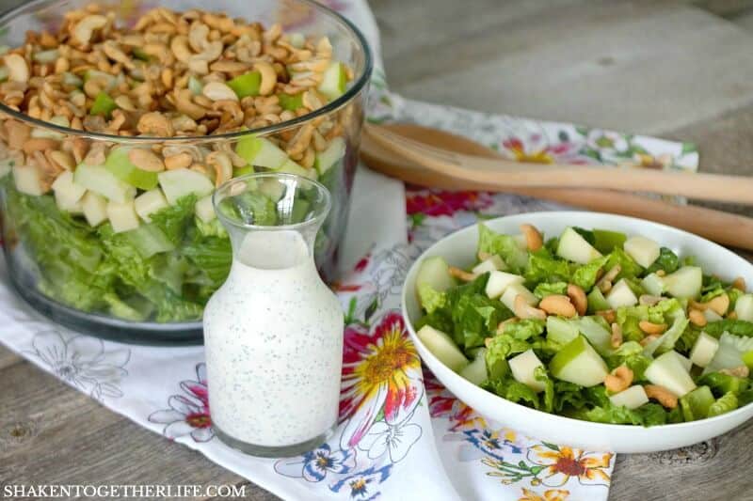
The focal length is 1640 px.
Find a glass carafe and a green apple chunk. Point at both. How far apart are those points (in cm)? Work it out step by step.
Glass carafe: at (274, 320), depth ≈ 82.9 cm
Green apple chunk: at (579, 364), depth ≈ 85.8 cm
Gap in the image plane ≈ 16.0 cm
Depth gap = 85.8 − 82.9 = 2.9 cm
Distance = √(gap in the image plane² + depth gap²) = √(16.0² + 2.9²) = 16.3 cm
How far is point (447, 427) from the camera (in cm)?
91.2
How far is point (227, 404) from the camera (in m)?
0.86
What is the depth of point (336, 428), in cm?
90.8
